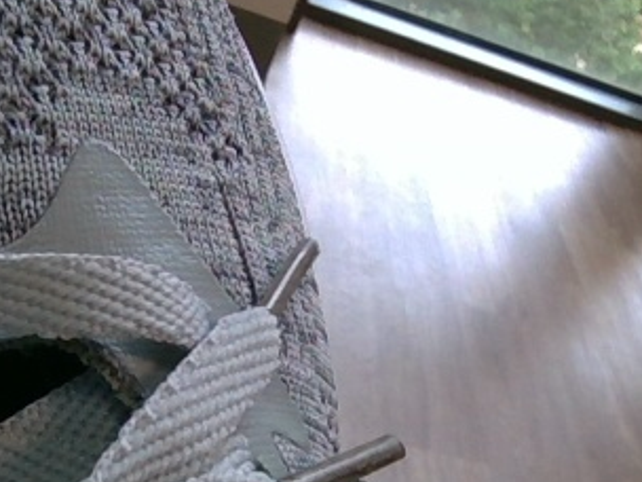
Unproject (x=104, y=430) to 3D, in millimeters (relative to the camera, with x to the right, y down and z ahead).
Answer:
(-20, 18, 76)

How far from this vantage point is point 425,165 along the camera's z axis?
125.3 centimetres

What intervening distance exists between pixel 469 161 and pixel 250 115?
123.7 centimetres

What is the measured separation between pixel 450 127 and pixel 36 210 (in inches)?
52.25

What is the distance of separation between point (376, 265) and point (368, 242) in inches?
1.63

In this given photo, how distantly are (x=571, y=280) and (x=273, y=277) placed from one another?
3.721ft

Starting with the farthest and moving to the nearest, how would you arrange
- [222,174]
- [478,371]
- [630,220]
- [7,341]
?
[630,220] > [478,371] > [222,174] > [7,341]

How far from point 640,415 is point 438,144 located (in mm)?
513

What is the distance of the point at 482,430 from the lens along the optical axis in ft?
2.875

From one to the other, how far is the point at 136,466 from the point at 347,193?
1058 mm

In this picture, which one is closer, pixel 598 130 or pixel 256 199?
pixel 256 199

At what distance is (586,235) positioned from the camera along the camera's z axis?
128.6 centimetres

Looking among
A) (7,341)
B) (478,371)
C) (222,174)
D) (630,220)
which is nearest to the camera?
(7,341)

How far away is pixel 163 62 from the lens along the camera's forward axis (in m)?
0.101

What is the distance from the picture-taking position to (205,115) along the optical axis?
10.1cm

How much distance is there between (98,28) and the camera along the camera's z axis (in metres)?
0.097

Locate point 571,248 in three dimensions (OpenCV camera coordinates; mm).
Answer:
(358, 13, 1239)

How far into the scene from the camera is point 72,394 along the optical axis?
0.076 meters

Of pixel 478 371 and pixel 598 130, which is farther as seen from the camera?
pixel 598 130

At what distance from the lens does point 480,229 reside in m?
1.179

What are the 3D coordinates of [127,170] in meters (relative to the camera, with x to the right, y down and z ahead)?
(-0.021, -0.008, 0.091)

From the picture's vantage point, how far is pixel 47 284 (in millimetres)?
73

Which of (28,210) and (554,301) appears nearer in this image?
(28,210)
